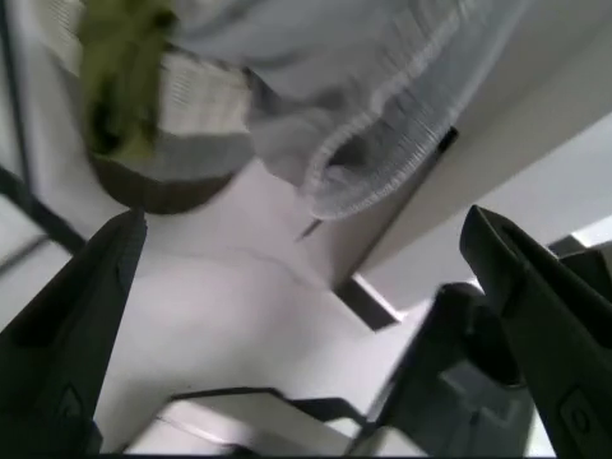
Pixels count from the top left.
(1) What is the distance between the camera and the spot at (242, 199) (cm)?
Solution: 103.1 centimetres, roughly.
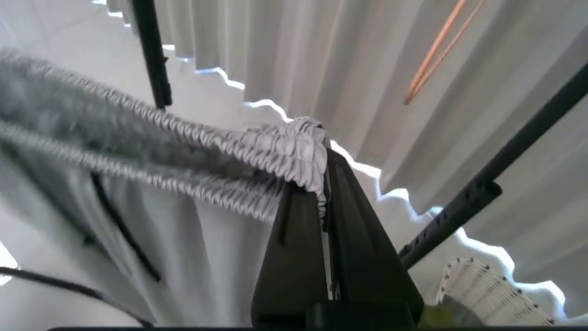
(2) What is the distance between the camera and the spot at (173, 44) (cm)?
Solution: 175.3 centimetres, roughly.
